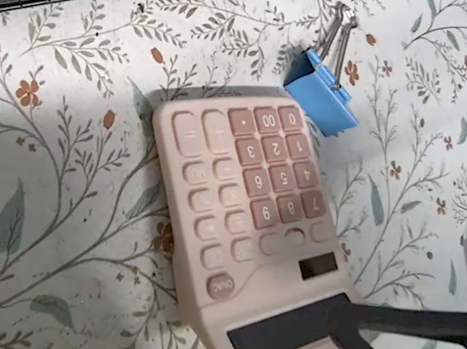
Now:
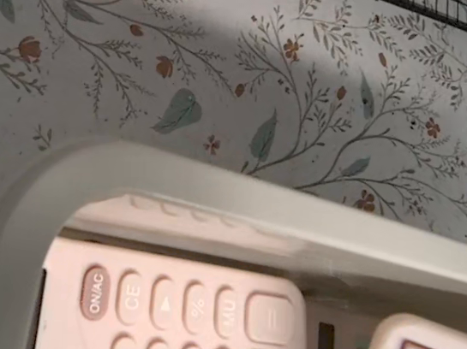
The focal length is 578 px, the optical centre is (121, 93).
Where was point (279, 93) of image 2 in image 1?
[22, 156]
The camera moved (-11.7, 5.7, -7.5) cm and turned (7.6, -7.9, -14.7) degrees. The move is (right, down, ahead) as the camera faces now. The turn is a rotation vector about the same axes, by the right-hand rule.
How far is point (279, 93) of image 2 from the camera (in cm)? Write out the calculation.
Same point in image 1: (22, 156)
Lens distortion: small
With the camera's turn undone = (22, 156) rotated by (-7.6, 7.9, 14.7) degrees = (78, 215)
Parallax in x = 78 − 279 = -201 px
Pixels from centre = 78 − 121 = -43 px
Depth = (focal length × move right − pixels from centre × move ahead) ÷ parallax = (578 × (-11.7) − (-43) × (-7.5)) ÷ (-201) = (-6762.6 − 322.5) ÷ (-201) = -7085.1 ÷ (-201) = 35.2 cm
